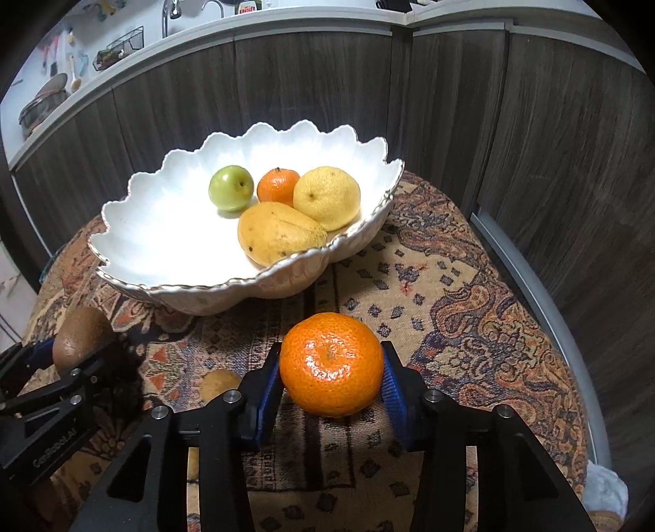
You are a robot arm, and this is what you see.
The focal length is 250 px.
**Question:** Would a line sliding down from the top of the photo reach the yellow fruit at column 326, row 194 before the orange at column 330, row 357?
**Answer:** yes

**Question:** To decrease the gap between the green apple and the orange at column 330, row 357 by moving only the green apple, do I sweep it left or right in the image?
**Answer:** right

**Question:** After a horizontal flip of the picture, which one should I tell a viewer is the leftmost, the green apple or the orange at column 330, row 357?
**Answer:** the orange

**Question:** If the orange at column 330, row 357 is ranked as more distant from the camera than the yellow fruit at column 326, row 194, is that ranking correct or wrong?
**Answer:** wrong

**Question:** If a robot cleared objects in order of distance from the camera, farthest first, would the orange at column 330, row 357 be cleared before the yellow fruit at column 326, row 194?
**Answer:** no

